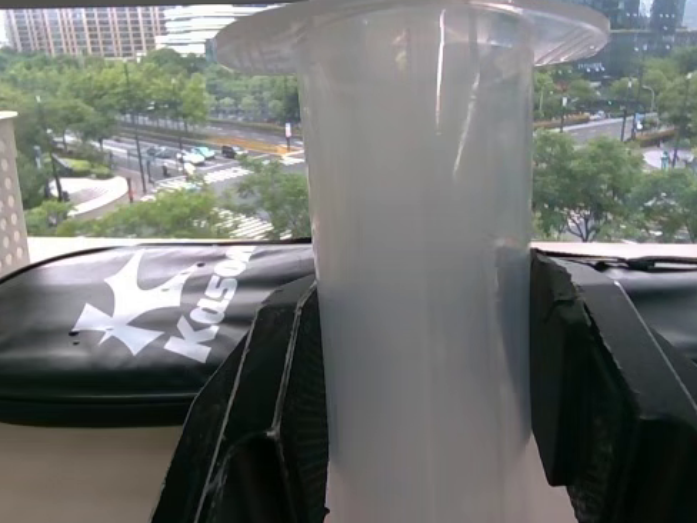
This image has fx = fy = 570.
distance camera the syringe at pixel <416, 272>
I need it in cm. About 8.1 cm from the camera.
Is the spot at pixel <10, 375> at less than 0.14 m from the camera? No
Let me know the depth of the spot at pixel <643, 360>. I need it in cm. I'd say 6.3 cm.
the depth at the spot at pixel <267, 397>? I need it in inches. Roughly 2.6 in from the viewpoint.
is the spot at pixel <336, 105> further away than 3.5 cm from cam Yes
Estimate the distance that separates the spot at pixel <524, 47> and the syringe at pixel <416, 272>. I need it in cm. It's about 3.5 cm.
